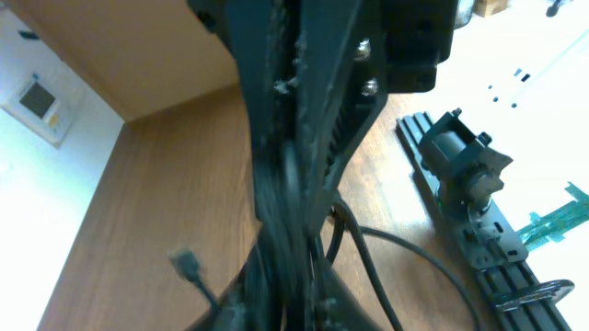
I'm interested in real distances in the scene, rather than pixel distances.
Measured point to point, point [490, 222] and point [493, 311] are 109mm apart.
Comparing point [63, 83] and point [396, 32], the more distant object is point [63, 83].
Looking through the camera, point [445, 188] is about 377mm away.
